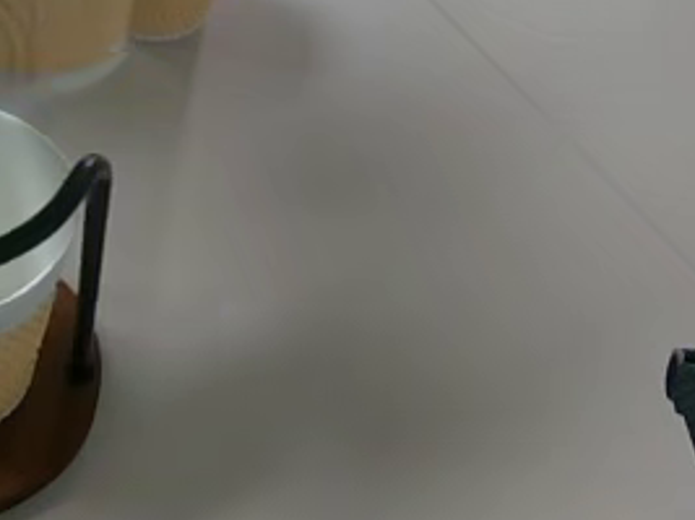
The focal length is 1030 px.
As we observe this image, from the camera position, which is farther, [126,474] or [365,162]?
[365,162]

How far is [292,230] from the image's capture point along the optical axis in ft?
1.34

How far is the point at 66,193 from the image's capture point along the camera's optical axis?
0.23 meters

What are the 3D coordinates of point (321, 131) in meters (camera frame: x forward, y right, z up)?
(0.447, -0.012, 0.056)

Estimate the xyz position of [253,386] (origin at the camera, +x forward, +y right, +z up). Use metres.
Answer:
(0.361, -0.033, -0.045)

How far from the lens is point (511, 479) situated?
372 mm

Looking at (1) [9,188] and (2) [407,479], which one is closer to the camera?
(1) [9,188]

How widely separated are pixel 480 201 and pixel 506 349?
0.07 metres

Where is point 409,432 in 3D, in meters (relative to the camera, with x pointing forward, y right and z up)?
(0.370, 0.021, -0.061)

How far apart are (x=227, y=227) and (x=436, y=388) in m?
0.10

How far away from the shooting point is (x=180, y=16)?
441 millimetres

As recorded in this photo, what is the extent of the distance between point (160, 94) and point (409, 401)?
168 mm

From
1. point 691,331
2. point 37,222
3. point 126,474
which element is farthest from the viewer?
point 691,331

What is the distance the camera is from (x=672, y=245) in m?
0.47

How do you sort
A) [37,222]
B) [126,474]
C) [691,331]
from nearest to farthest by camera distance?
[37,222] < [126,474] < [691,331]

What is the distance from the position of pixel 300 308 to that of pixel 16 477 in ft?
0.41

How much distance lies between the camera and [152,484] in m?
0.33

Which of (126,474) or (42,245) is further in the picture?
(126,474)

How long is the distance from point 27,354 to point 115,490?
63 millimetres

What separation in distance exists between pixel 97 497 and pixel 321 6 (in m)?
0.27

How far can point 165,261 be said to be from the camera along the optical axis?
0.38 meters

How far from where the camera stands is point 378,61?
484 mm

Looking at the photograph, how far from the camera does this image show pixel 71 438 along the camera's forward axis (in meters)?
0.32
